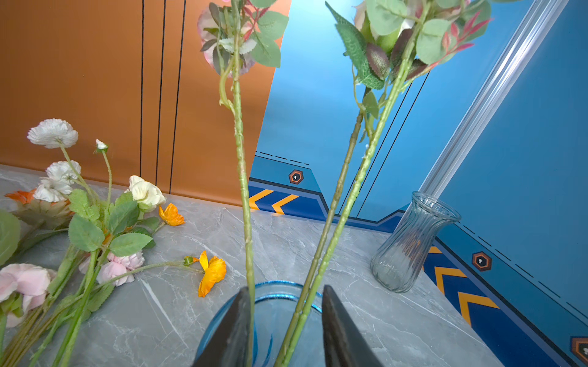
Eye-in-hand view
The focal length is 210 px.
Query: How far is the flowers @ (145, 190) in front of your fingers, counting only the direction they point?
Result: 29.9 cm
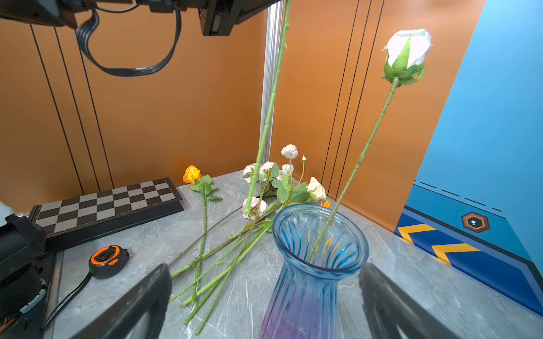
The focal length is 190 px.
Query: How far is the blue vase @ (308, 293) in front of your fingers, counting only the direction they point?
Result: 5.6 cm
